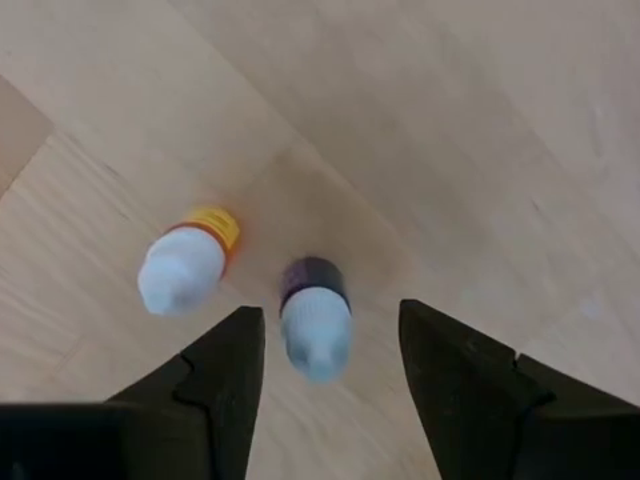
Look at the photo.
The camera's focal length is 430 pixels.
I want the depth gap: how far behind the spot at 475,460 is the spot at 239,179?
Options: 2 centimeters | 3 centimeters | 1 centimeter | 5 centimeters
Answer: 5 centimeters
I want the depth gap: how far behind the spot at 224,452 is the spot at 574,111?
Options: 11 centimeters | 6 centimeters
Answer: 6 centimeters
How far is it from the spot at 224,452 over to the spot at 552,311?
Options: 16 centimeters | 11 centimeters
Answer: 11 centimeters
